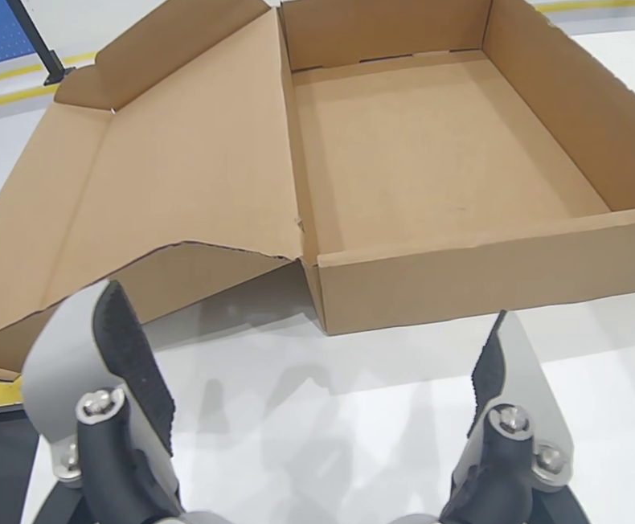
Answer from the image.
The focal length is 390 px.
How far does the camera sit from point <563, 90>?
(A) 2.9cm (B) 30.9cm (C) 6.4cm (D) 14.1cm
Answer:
B
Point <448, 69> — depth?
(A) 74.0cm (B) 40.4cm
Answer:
B
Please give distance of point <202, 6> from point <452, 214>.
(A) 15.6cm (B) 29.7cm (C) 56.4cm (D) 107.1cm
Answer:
B
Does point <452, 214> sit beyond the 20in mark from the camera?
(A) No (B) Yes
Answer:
A
